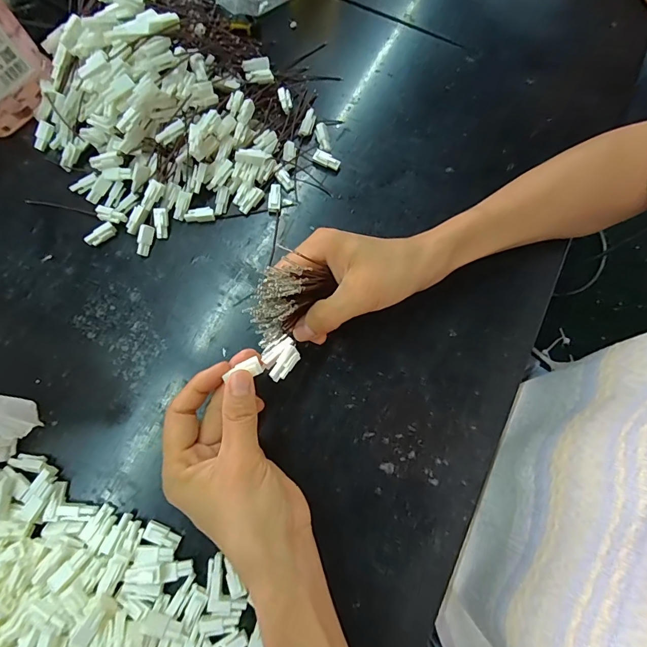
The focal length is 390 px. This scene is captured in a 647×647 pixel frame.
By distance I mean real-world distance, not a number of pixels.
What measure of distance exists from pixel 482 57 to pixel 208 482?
45.9 centimetres

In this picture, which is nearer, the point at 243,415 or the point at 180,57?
the point at 243,415

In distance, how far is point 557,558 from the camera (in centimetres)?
25.1

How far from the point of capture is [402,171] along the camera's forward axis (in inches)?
13.78

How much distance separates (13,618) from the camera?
0.818 ft

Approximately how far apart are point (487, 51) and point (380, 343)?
0.331m

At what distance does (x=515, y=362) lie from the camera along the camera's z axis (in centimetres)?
31.9

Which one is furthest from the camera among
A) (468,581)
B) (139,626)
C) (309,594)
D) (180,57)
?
(468,581)

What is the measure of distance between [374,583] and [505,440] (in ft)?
0.520

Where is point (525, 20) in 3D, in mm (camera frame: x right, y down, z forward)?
(224, -337, 416)

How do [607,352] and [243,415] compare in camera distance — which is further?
[607,352]

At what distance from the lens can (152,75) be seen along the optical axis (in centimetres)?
28.5

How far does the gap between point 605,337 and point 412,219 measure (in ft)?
3.555

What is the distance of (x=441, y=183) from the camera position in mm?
351

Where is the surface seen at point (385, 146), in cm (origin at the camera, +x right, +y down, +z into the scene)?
(5.8, -16.6, 35.4)

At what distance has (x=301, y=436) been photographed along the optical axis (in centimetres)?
29.5

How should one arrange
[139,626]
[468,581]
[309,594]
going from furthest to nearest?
[468,581]
[139,626]
[309,594]

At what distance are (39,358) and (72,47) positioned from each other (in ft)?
0.848

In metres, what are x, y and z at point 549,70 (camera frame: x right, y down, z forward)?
(0.230, -0.258, 0.386)

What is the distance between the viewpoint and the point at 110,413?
29.4 centimetres

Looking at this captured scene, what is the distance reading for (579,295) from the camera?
3.834 ft

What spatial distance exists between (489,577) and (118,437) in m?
0.292
